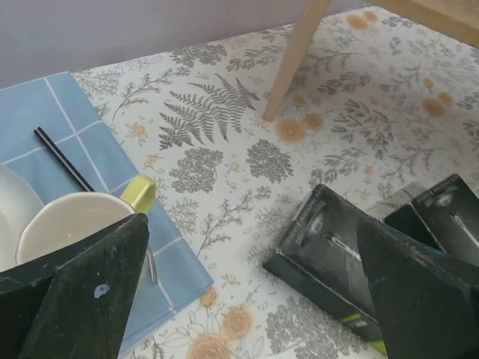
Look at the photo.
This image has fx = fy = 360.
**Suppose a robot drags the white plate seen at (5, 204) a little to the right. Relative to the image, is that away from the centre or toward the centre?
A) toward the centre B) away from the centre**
A

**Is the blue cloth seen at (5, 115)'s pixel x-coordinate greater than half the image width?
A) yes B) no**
B

